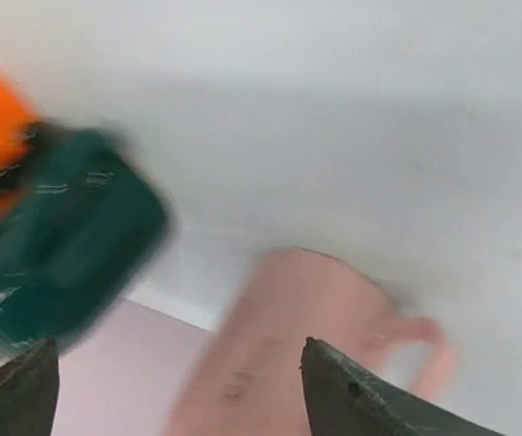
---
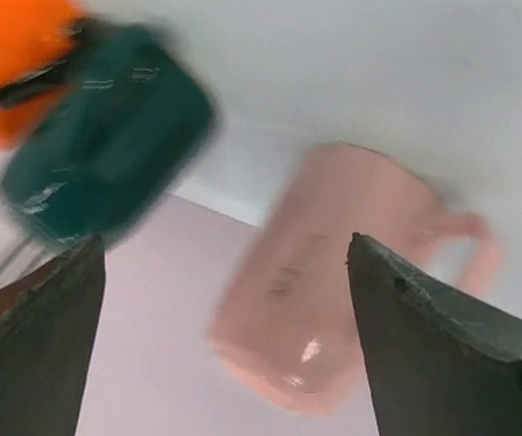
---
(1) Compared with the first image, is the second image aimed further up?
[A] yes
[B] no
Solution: [B]
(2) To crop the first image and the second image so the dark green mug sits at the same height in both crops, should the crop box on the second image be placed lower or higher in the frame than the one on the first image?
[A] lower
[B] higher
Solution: [B]
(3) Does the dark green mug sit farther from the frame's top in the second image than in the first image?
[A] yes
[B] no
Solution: [B]
